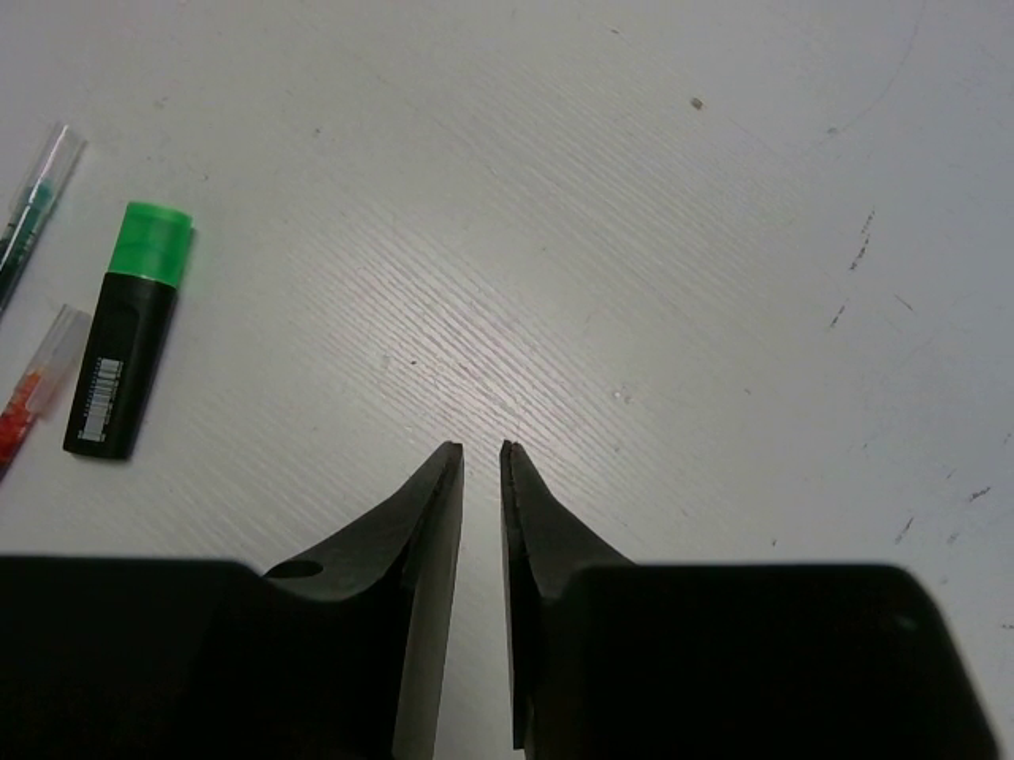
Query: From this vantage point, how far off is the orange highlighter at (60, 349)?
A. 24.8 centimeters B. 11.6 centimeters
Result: A
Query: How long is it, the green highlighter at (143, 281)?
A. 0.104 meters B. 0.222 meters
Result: A
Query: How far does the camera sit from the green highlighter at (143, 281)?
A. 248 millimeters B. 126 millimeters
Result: A
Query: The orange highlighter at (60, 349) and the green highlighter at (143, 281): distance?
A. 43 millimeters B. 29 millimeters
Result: A
